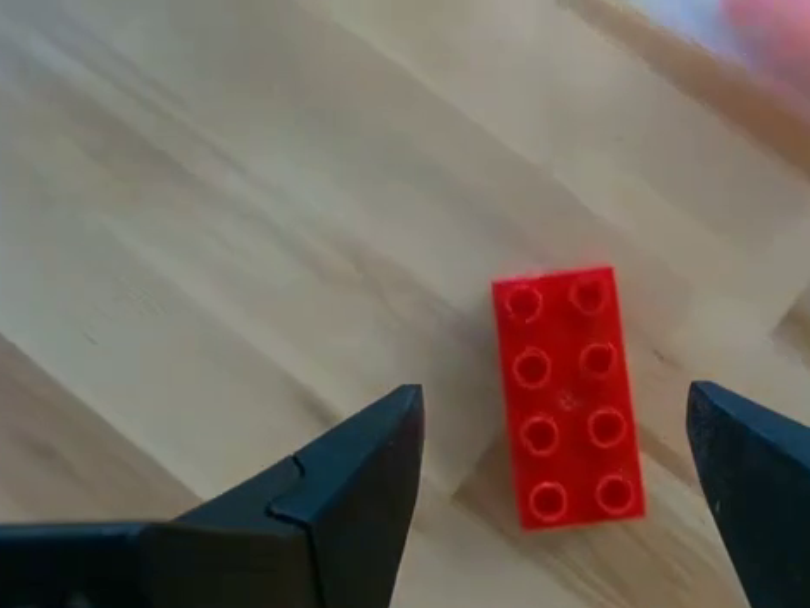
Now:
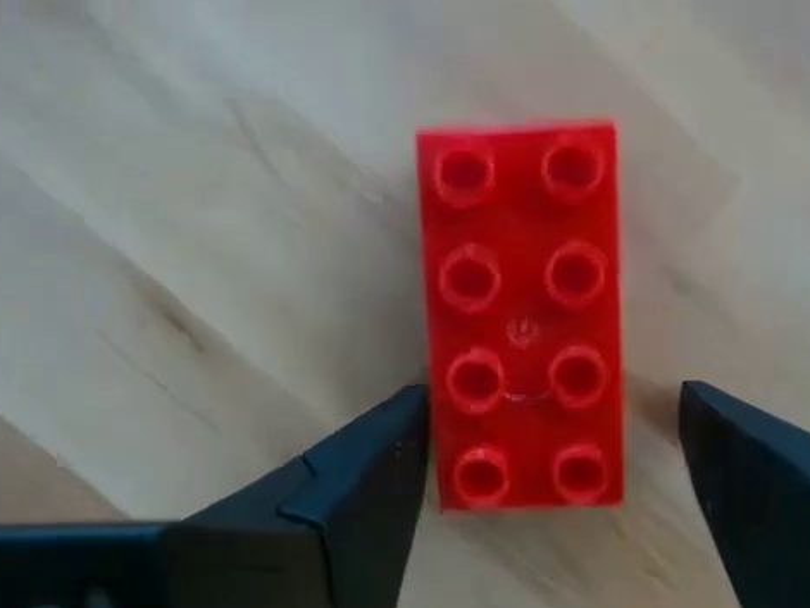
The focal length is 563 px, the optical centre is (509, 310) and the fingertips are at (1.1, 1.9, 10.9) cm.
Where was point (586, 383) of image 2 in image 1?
[613, 430]
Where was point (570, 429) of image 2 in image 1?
[605, 463]
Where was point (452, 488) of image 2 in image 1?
[529, 510]
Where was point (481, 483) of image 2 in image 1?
[549, 506]
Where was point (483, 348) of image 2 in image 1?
[543, 413]
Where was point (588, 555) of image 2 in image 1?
[625, 568]
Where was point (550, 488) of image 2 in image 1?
[595, 506]
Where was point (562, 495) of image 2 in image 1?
[604, 510]
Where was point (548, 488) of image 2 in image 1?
[594, 506]
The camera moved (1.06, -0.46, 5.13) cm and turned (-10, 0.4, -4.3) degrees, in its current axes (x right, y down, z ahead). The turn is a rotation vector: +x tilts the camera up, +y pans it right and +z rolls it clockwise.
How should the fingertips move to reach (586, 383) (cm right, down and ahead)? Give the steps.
In image 1: (613, 430)
Lens distortion: small
Without the rotation = (613, 430) rotated by (10, -0.4, 4.3) degrees = (601, 337)
Disparity in y = 337 − 383 = -46 px
Pixels from centre = 337 − 310 = 27 px
Depth = (focal length × move down − pixels from centre × move ahead) ÷ disparity = (563 × (-0.46) − 27 × 5.13) ÷ (-46) = (-258.98 − 138.51) ÷ (-46) = -397.49 ÷ (-46) = 8.6 cm
Right of the camera = (x − centre x) × depth ÷ focal length = (586 − 509) × 8.6 ÷ 563 = 1.2 cm
Down from the camera = (y − centre y) × depth ÷ focal length = (383 − 310) × 8.6 ÷ 563 = 1.1 cm
Offset = (right, down, depth) − fingertips = (1.2, 1.1, 8.6) − (1.1, 1.9, 10.9) = (0.1, -0.8, -2.3) cm
If I closed now, would that point be between the fingertips? maybe
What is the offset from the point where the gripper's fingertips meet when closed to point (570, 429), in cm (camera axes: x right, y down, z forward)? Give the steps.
In image 1: (605, 463)
Lens distortion: small
Without the rotation = (605, 463) rotated by (10, -0.4, 4.3) degrees = (590, 368)
Disparity in y = 368 − 429 = -61 px
Pixels from centre = 368 − 310 = 58 px
Depth = (focal length × move down − pixels from centre × move ahead) ÷ disparity = (563 × (-0.46) − 58 × 5.13) ÷ (-61) = (-258.98 − 297.54) ÷ (-61) = -556.52 ÷ (-61) = 9.1 cm
Right of the camera = (x − centre x) × depth ÷ focal length = (570 − 509) × 9.1 ÷ 563 = 1.0 cm
Down from the camera = (y − centre y) × depth ÷ focal length = (429 − 310) × 9.1 ÷ 563 = 1.9 cm
Offset = (right, down, depth) − fingertips = (1.0, 1.9, 9.1) − (1.1, 1.9, 10.9) = (-0.1, 0.0, -1.8) cm
If I closed now, would that point be between the fingertips? yes
